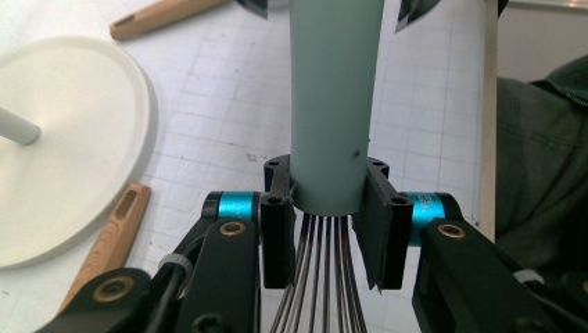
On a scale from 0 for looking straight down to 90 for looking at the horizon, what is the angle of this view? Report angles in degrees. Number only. 21
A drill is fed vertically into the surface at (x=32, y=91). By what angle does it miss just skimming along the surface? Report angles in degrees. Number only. 90
